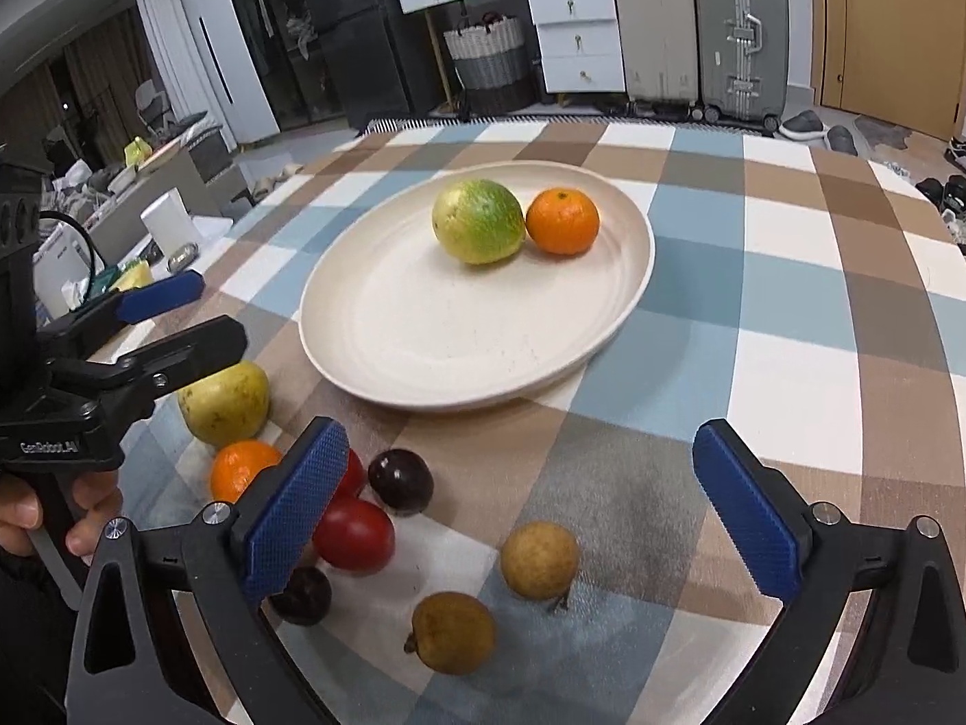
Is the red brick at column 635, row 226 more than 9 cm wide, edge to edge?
I can't spot any red brick.

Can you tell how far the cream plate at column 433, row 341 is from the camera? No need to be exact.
That's 21 cm.

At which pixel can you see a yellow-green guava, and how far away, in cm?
column 478, row 221, 21 cm

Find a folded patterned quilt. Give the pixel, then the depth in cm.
I don't see a folded patterned quilt.

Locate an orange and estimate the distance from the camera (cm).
column 561, row 221, 22 cm

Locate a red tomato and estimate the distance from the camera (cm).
column 354, row 533, 12 cm

